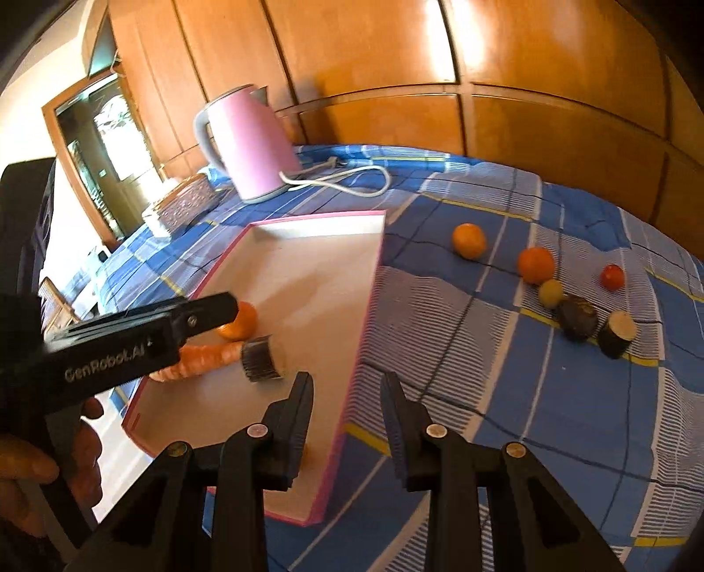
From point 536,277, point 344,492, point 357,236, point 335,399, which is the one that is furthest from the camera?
point 357,236

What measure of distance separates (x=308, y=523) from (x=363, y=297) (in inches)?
7.32

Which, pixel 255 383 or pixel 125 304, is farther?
pixel 125 304

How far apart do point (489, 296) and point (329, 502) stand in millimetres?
207

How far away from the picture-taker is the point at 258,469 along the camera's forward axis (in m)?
0.063

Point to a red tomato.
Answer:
(613, 277)

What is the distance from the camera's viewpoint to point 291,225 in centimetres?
32.8

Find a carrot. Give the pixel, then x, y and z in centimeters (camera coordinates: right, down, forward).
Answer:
(198, 359), at (-12.3, 4.4, 20.0)

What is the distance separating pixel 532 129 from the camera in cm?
28.8

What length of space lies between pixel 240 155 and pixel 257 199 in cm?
9.9

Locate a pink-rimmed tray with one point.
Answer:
(368, 281)

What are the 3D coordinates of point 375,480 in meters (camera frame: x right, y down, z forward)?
(0.017, 0.104, 0.138)

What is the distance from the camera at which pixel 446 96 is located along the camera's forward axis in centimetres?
33.6

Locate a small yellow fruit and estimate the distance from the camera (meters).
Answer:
(551,293), 0.185 meters

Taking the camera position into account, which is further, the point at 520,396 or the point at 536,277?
the point at 536,277

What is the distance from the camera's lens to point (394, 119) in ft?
1.387

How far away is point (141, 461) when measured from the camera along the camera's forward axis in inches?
6.45

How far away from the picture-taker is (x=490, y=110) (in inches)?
12.26

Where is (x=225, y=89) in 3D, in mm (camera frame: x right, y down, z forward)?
(-354, -638, 546)

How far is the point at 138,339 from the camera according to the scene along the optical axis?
0.243 feet
